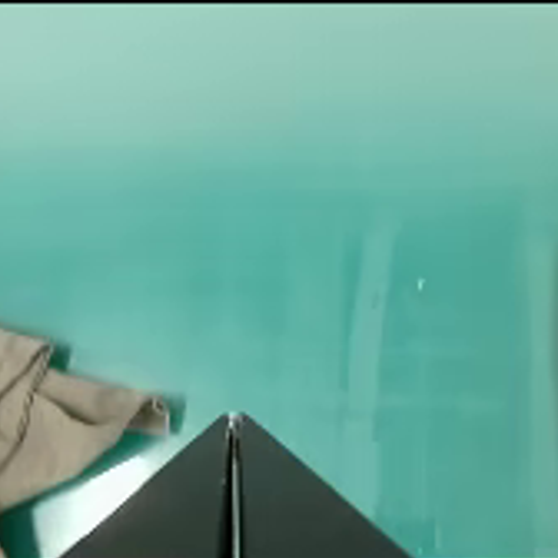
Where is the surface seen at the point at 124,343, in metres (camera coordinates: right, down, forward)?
(-0.114, 0.048, 0.552)

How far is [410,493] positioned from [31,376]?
272 mm

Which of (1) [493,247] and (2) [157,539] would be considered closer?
(2) [157,539]

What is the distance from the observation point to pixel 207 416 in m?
0.53

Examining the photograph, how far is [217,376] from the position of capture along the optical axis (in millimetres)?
534

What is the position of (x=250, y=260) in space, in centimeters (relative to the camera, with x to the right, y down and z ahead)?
(-2.1, -1.3, 56.1)

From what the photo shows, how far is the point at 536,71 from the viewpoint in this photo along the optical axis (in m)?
0.58

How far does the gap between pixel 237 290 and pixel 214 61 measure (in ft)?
0.65

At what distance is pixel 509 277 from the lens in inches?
20.96

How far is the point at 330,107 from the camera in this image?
0.59m

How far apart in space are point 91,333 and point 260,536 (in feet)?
1.51

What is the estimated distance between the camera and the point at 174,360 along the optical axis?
54.2cm

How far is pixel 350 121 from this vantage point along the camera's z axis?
1.928ft

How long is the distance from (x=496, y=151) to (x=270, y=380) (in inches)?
8.95

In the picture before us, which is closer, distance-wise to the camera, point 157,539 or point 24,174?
point 157,539

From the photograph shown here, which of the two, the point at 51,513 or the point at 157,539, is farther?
the point at 51,513

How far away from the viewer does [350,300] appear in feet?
1.77

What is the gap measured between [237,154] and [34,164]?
6.65 inches

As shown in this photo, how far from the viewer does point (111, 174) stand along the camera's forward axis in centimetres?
60.1

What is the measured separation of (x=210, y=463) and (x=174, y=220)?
1.492 ft

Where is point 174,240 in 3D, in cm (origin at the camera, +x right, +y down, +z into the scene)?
(-7.9, -2.9, 57.4)
